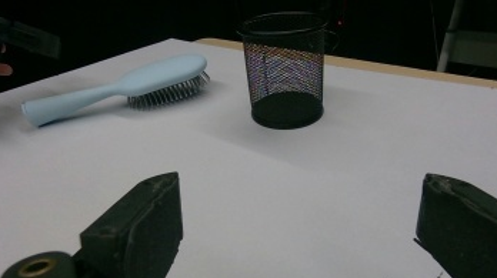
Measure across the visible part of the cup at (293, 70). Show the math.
Actual size ≈ 7.7 cm
Edges: (246, 70), (323, 70)
Apparent size = 323 - 246 = 77 px
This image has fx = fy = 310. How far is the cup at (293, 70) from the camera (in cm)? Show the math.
Depth = focal length × actual size / apparent size = 310 × 7.7 / 77 = 31.0 cm
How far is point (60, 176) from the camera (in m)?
0.291
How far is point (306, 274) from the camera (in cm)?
19.1
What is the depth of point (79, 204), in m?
0.257
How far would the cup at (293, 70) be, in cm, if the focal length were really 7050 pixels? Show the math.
Depth = focal length × actual size / apparent size = 7050 × 7.7 / 77 = 705.0 cm
